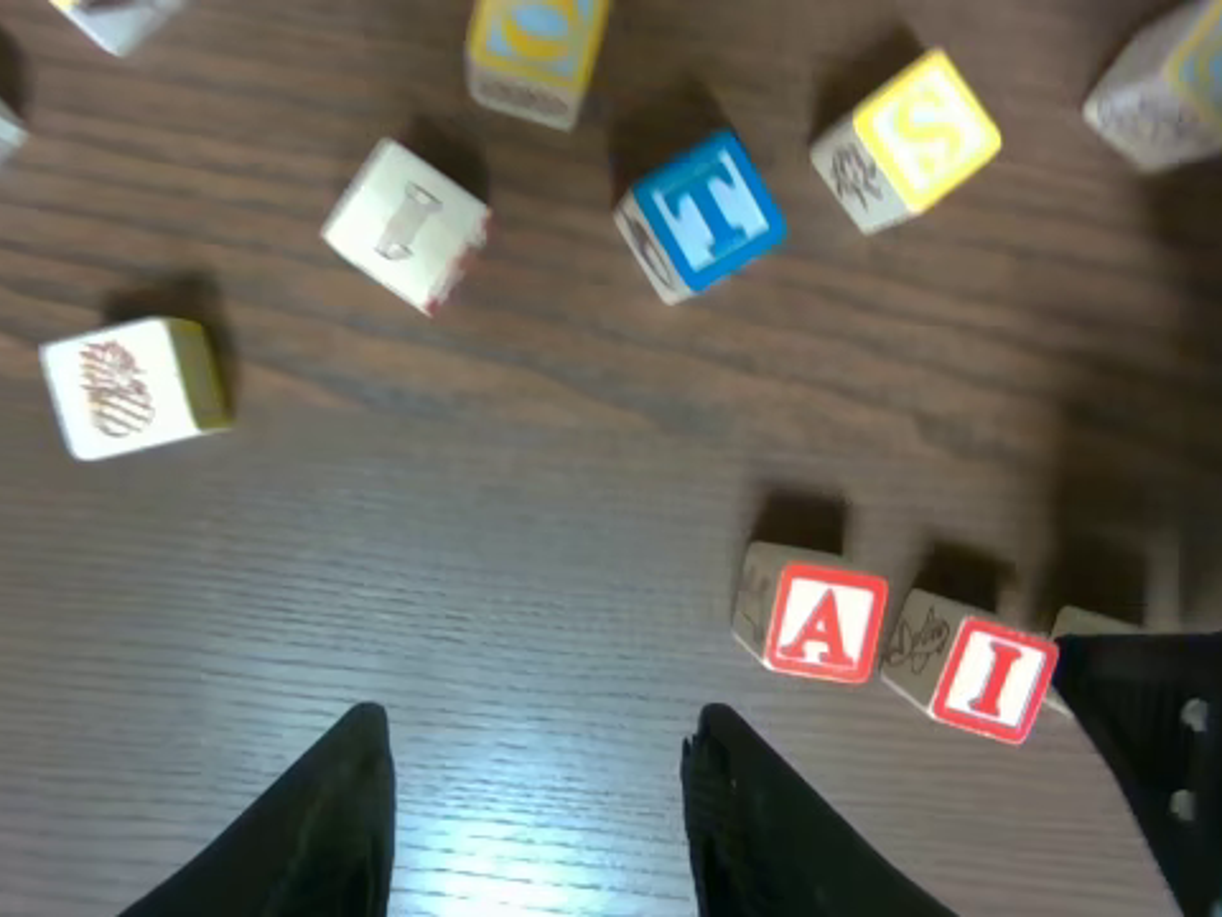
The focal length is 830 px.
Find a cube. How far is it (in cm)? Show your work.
Pixel: (406, 227)
Edge pixels: (349, 186), (464, 265)
Size in pixels = √((464 - 349)² + (265 - 186)²) = 140 px
True size ≈ 3.4 cm
Distance = focal length · true size / size in pixels = 830 · 3.4 / 140 = 20.2 cm
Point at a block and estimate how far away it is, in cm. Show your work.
Pixel: (915, 141)
Edge pixels: (868, 97), (943, 194)
Size in pixels = √((943 - 868)² + (194 - 97)²) = 123 px
True size ≈ 3.1 cm
Distance = focal length · true size / size in pixels = 830 · 3.1 / 123 = 20.9 cm
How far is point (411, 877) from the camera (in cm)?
24.9
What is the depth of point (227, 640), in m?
0.240
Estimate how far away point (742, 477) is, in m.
0.245
